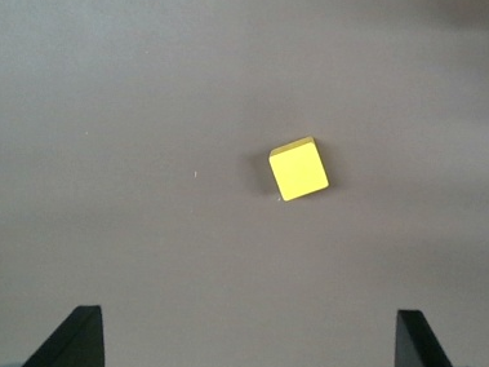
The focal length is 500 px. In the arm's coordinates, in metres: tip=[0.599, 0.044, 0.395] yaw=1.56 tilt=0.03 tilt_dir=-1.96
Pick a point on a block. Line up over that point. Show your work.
Block: pixel (297, 169)
Spot straight below the gripper: (283, 163)
Offset right in the picture ≈ 0.014 m
Offset up in the picture ≈ -0.007 m
Picture right, in the arm's axes = (cos(yaw), sin(yaw)) = (cos(1.56), sin(1.56)) = (0.011, 1.000)
Picture up, in the arm's axes = (-sin(yaw), cos(yaw)) = (-1.000, 0.011)
Move = offset right × picture right + offset up × picture up = 0.014 × (0.011, 1.000) + (-0.007) × (-1.000, 0.011) = (0.007, 0.014) m
Goal = tip + move = (0.599, 0.044) + (0.007, 0.014) = (0.606, 0.058) m
Length of the move = √(0.007² + 0.014²) = 0.016 m
Lined up before the move (within 0.02 m)? 0.016 < 0.02, so yes
